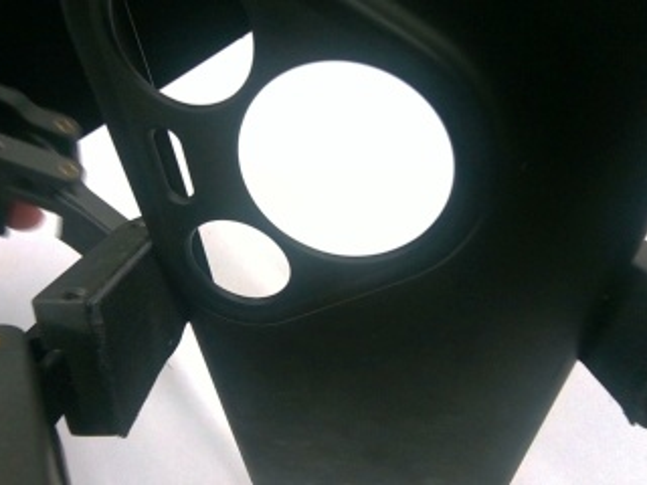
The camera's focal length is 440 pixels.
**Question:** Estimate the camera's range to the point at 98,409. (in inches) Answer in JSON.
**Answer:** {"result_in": 2.8}

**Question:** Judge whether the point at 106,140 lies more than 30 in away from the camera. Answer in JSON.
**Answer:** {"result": false}

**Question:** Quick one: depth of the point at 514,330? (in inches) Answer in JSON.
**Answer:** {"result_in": 3.1}

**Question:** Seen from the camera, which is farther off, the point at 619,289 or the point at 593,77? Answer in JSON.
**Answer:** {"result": "point at 619,289"}

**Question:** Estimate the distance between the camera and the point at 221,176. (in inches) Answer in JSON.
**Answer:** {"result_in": 2.8}

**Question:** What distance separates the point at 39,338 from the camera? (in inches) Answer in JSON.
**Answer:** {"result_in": 2.8}

